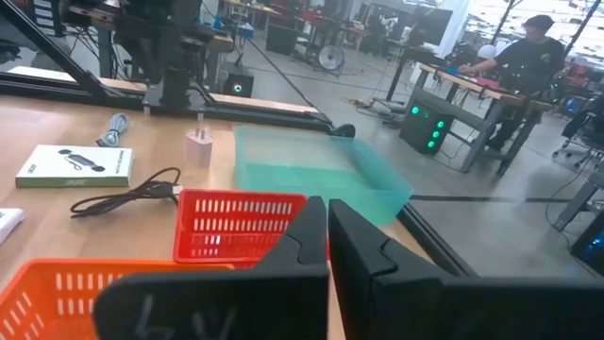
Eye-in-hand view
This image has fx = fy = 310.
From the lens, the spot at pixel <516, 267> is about 7 feet away.
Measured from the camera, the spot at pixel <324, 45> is 15 feet away.
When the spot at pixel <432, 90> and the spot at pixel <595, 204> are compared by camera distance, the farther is the spot at pixel <432, 90>.
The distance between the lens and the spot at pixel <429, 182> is 10 feet.
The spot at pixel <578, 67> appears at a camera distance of 12 feet.
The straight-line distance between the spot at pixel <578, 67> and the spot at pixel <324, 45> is 11 feet.
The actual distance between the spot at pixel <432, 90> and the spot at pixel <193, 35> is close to 14 feet.
